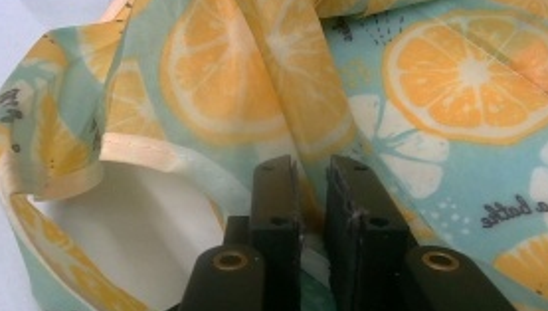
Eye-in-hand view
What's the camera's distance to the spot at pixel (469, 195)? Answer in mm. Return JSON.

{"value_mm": 112}

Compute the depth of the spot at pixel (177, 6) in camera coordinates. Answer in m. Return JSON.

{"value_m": 0.112}

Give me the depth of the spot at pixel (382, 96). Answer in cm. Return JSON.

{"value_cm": 13.2}

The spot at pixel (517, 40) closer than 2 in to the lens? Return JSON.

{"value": false}

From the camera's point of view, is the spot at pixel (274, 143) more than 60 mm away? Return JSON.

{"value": true}

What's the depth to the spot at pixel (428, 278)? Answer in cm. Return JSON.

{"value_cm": 6.3}

